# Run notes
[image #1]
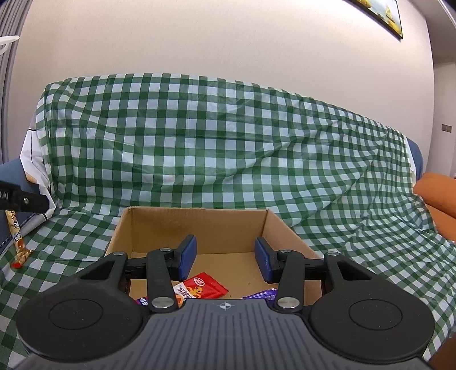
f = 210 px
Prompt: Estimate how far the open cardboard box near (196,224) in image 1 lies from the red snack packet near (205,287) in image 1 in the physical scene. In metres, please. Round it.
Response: roughly 0.12 m

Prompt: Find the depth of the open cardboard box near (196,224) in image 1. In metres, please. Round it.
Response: roughly 0.40 m

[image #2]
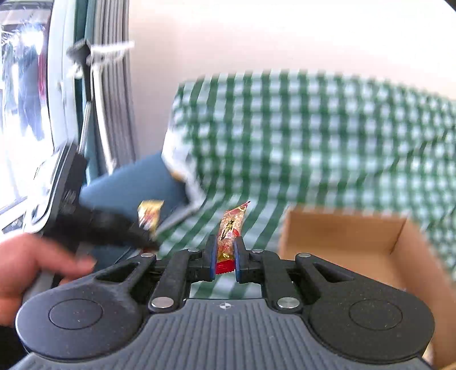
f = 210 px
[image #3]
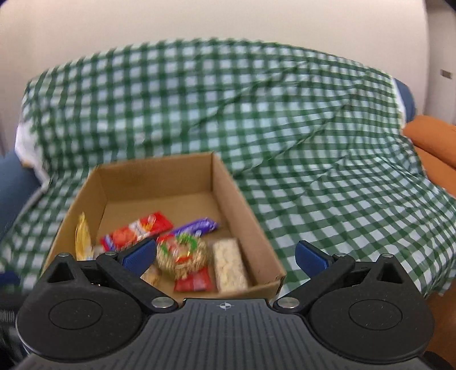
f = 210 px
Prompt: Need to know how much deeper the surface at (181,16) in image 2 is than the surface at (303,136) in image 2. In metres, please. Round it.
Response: roughly 0.11 m

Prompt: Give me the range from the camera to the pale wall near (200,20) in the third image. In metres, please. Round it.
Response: roughly 0.64 m

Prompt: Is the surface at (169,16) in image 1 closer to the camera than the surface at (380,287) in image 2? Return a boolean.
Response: false

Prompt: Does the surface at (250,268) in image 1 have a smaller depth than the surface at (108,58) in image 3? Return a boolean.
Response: true

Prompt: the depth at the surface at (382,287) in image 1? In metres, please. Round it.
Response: roughly 0.05 m

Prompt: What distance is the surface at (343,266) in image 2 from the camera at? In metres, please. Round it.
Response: roughly 0.37 m

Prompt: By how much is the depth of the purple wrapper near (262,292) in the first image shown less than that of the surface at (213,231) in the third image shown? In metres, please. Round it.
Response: 0.11 m

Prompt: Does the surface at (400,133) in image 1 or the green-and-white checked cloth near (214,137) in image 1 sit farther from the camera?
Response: the surface at (400,133) in image 1

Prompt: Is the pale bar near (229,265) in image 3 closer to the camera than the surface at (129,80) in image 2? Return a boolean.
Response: true

